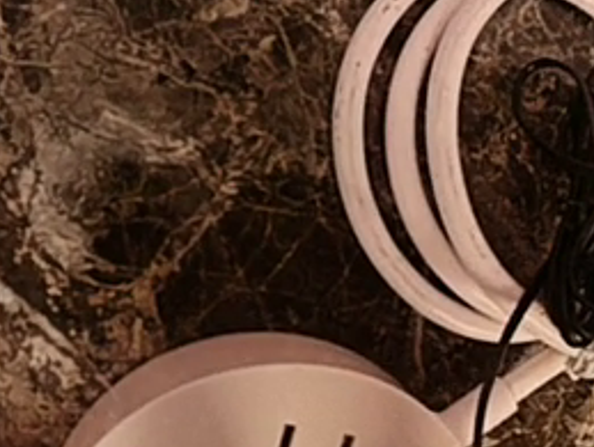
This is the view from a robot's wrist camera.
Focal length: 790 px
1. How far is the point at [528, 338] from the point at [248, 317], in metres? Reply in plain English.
Around 0.068 metres.
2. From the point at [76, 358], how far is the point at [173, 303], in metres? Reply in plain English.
I get 0.025 metres.
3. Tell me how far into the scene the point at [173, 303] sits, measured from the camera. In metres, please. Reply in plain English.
Approximately 0.174 metres.
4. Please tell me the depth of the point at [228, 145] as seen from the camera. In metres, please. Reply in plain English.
The point at [228, 145] sits about 0.174 metres away.
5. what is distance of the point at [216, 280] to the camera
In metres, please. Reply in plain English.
It's about 0.176 metres away.
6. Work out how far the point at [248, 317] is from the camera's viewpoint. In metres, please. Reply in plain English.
Roughly 0.178 metres from the viewpoint.
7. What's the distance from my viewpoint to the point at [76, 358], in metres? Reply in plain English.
0.170 metres.
